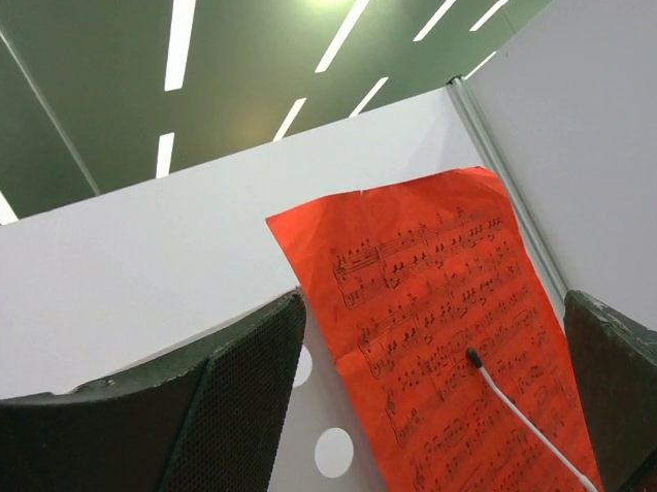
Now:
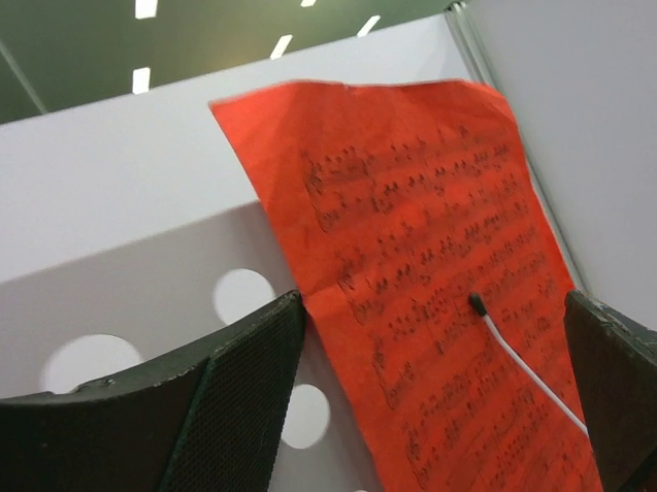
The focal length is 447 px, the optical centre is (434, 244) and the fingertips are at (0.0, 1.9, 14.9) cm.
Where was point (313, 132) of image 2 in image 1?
[338, 233]
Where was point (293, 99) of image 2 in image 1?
[324, 210]
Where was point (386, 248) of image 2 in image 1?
[395, 316]
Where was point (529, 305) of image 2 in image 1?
[522, 356]
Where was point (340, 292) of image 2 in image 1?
[361, 354]
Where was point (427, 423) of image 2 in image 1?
[431, 459]
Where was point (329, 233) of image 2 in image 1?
[352, 309]
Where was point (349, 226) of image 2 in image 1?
[366, 302]
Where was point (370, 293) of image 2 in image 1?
[383, 354]
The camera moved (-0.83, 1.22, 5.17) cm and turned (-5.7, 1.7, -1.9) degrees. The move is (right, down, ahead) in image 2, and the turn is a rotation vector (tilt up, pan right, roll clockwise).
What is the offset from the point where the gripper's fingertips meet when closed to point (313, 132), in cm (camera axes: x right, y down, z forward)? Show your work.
In image 1: (338, 233)
Lens distortion: small
Corrected for the turn = (338, 233) rotated by (5.7, -1.7, 1.9) degrees = (324, 185)
Parallax in y = 185 − 132 = 53 px
Pixels from centre = 185 − 244 = -59 px
Depth = (focal length × move down − pixels from centre × move ahead) ÷ parallax = (447 × 1.22 − (-59) × 5.17) ÷ 53 = (545.34 − (-305.03)) ÷ 53 = 850.37 ÷ 53 = 16.0 cm
Right of the camera = (x − centre x) × depth ÷ focal length = (313 − 434) × 16.0 ÷ 447 = -4.3 cm
Down from the camera = (y − centre y) × depth ÷ focal length = (132 − 244) × 16.0 ÷ 447 = -4.0 cm
Offset = (right, down, depth) − fingertips = (-4.3, -4.0, 16.0) − (0.0, 1.9, 14.9) = (-4.3, -5.9, 1.1) cm
If I closed now, would that point be between the fingertips? no
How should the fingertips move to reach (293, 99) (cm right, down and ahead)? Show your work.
In image 1: (324, 210)
Lens distortion: small
Corrected for the turn = (324, 210) rotated by (5.7, -1.7, 1.9) degrees = (310, 160)
Parallax in y = 160 − 99 = 61 px
Pixels from centre = 160 − 244 = -84 px
Depth = (focal length × move down − pixels from centre × move ahead) ÷ parallax = (447 × 1.22 − (-84) × 5.17) ÷ 61 = (545.34 − (-434.28)) ÷ 61 = 979.62 ÷ 61 = 16.1 cm
Right of the camera = (x − centre x) × depth ÷ focal length = (293 − 434) × 16.1 ÷ 447 = -5.1 cm
Down from the camera = (y − centre y) × depth ÷ focal length = (99 − 244) × 16.1 ÷ 447 = -5.2 cm
Offset = (right, down, depth) − fingertips = (-5.1, -5.2, 16.1) − (0.0, 1.9, 14.9) = (-5.1, -7.1, 1.2) cm
If I closed now, would that point be between the fingertips? no
